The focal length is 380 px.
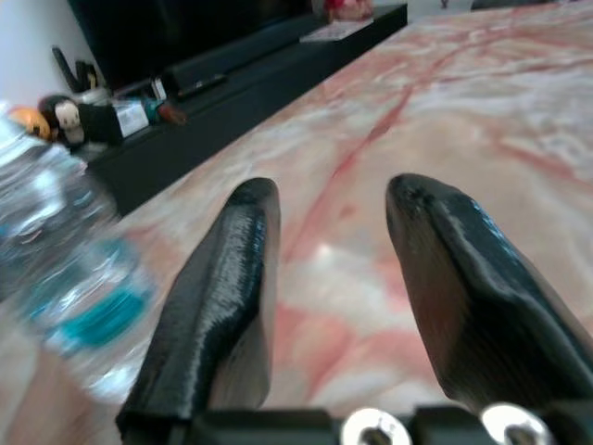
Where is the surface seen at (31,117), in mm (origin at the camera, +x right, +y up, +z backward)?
(-733, 274, -1047)

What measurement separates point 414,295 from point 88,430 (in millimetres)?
174

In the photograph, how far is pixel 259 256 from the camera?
0.064 meters

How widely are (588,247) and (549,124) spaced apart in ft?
0.498

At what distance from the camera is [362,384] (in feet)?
0.545

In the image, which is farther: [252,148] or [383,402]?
[252,148]

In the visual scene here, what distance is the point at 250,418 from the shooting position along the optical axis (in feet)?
0.201

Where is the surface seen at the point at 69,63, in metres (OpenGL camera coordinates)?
(-0.693, 0.466, -1.152)

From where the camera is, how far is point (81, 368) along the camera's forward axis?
0.156 metres

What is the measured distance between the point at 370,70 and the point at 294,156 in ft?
0.807

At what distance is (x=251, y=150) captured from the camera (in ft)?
1.284

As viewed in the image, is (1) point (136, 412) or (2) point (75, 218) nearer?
(1) point (136, 412)

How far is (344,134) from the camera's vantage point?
374 mm

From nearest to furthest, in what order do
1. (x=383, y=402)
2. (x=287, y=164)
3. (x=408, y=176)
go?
(x=408, y=176) → (x=383, y=402) → (x=287, y=164)

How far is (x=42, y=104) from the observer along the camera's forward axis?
3.618 feet

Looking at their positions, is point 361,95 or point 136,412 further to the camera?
point 361,95

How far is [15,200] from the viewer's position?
4.91 inches

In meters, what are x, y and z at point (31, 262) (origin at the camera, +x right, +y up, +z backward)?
(-0.092, -0.016, -0.131)

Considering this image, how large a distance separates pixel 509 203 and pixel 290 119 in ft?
0.871

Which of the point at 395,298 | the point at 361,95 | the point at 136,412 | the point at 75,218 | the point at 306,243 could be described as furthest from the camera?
the point at 361,95

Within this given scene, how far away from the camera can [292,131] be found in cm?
41.0

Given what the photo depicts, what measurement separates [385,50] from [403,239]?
0.590 m

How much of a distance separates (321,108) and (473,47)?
0.248 m
